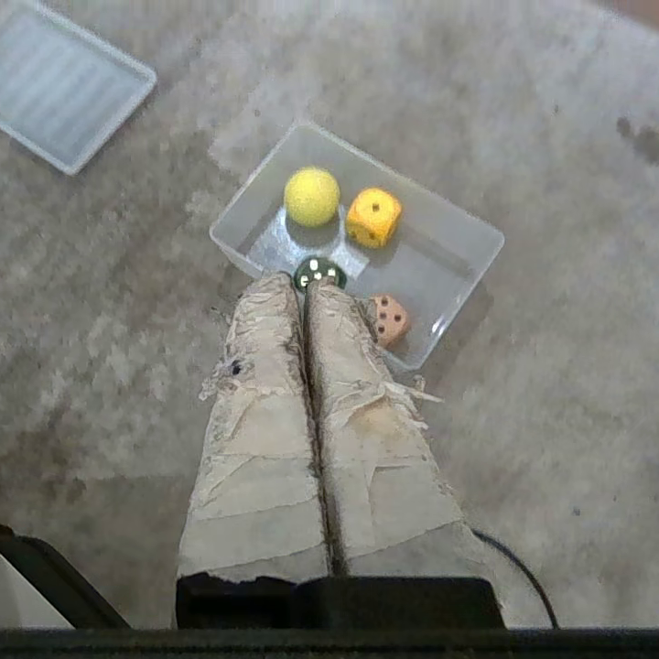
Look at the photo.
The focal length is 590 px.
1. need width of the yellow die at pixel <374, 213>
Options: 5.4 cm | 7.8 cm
5.4 cm
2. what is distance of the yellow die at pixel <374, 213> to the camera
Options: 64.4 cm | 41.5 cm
64.4 cm
